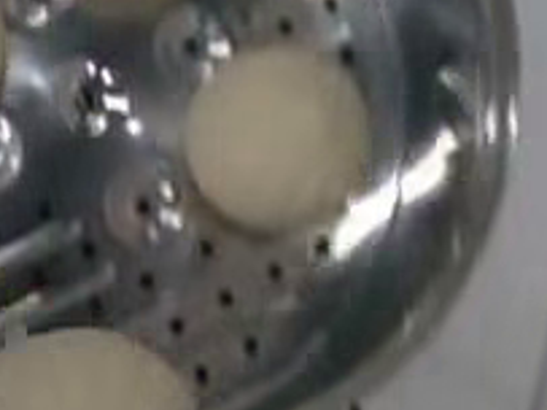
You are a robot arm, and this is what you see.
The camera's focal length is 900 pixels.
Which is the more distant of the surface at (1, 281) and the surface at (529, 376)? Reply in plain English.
In terms of distance to the camera, between the surface at (1, 281) and the surface at (529, 376) the larger belongs to the surface at (529, 376).
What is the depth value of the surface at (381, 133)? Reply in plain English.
Along the camera's viewing axis, the surface at (381, 133) is 39.6 cm out.
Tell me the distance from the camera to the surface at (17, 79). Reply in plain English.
The surface at (17, 79) is at a depth of 36.7 cm.
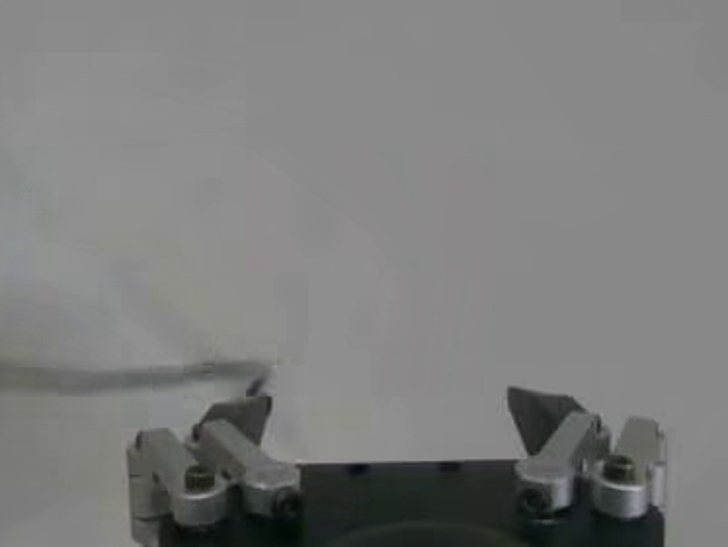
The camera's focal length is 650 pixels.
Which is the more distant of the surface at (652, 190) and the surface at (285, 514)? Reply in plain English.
In terms of distance to the camera, between the surface at (652, 190) and the surface at (285, 514) the larger belongs to the surface at (652, 190).
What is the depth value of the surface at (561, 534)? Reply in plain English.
Along the camera's viewing axis, the surface at (561, 534) is 14.6 cm out.
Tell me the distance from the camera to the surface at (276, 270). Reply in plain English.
The surface at (276, 270) is at a depth of 48.3 cm.
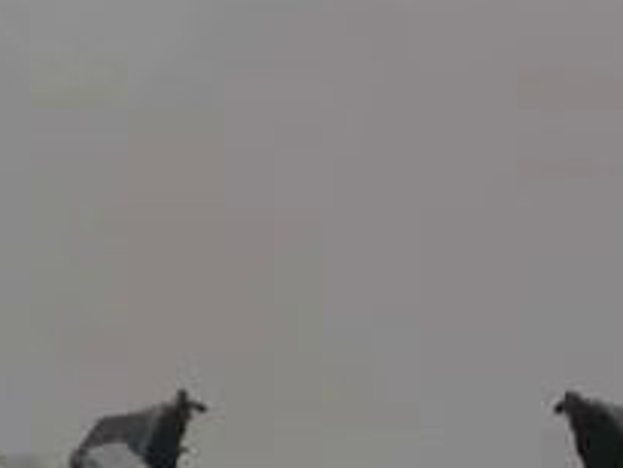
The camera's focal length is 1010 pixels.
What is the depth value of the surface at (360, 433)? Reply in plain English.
Along the camera's viewing axis, the surface at (360, 433) is 69.1 cm out.
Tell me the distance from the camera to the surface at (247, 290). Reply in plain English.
The surface at (247, 290) is at a depth of 69.5 cm.
